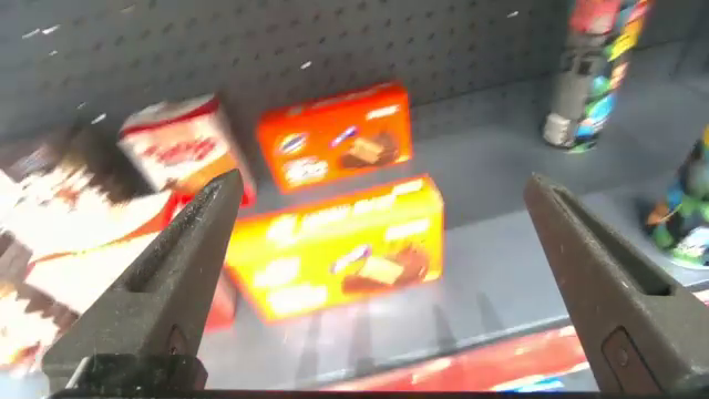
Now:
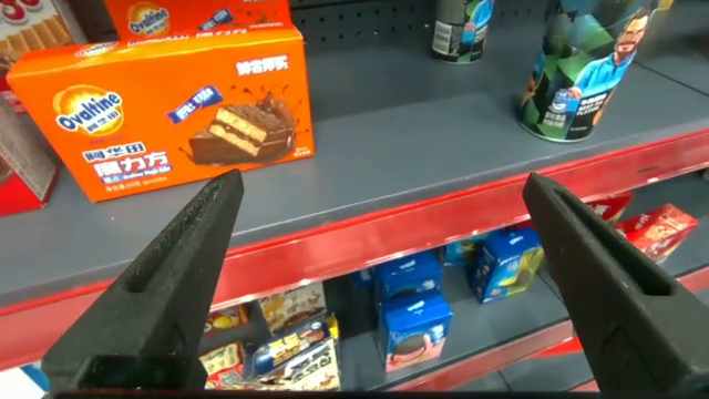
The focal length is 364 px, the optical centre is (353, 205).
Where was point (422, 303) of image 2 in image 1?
hidden
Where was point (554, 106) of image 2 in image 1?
[689, 241]
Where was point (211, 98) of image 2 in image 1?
[363, 253]
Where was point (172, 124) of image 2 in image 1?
[331, 273]
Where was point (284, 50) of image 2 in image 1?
[426, 216]
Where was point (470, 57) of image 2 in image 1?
[585, 146]
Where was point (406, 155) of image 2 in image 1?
[527, 280]
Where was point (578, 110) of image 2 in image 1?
out of view
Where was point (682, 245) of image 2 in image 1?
out of view
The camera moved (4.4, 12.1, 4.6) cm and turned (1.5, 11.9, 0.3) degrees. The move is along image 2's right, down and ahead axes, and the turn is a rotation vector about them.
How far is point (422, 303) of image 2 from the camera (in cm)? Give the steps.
Match in image 1: hidden, so can't triangulate
Estimated depth ≈ 52.1 cm
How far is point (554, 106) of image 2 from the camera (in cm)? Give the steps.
Match in image 1: (689, 241)
Lens distortion: small
Corrected for the turn = (689, 241) rotated by (-1.5, -11.9, -0.3) degrees = (571, 243)
Parallax in y = 243 − 106 = 137 px
Pixels from centre = 243 − 205 = 38 px
Depth = (focal length × move down − pixels from centre × move ahead) ÷ parallax = (364 × 12.1 − 38 × 4.6) ÷ 137 = (4404.4 − 174.8) ÷ 137 = 4229.6 ÷ 137 = 30.9 cm
